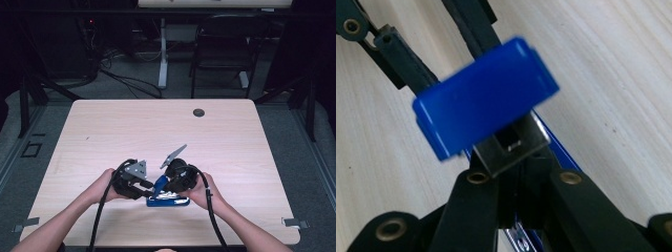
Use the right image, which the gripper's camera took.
Check the photo: how much farther is the spot at pixel <435, 32> than the spot at pixel <641, 199> (cm)?
Answer:
4.3 cm
Report the depth value at the spot at pixel <347, 228>. (Unit: cm)
Answer:
17.1 cm
distance from camera to the metal staple channel near <514, 148> (cm)?
Answer:
7.6 cm
Measure how far the metal staple channel near <514, 148> and the spot at pixel <444, 16> are from each other. (Unit: cm)
Answer:
16.4 cm
Please compare the spot at pixel <671, 165> and the spot at pixel <444, 16> and say which is nearer to the camera.
Answer:
The spot at pixel <671, 165>
Need depth of the spot at pixel <409, 161> from the camera. (Unit: cm)
Answer:
17.7 cm
